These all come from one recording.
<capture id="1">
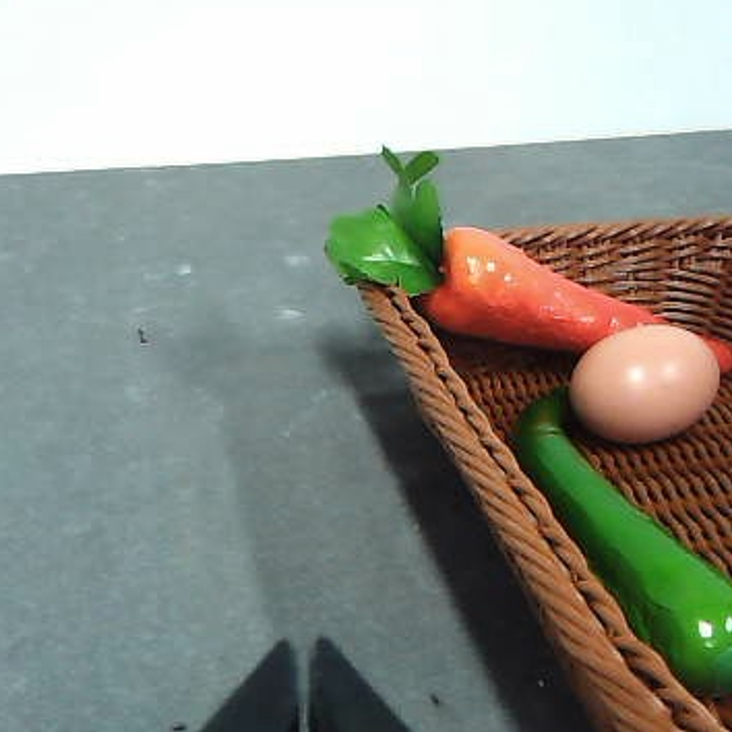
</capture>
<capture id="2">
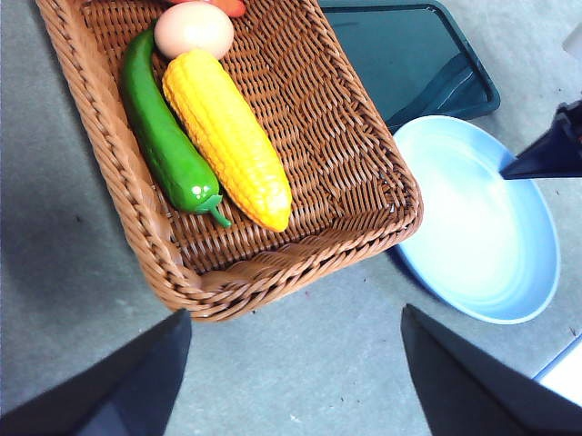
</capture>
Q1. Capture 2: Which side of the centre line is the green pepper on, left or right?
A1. left

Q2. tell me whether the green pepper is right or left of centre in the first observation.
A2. right

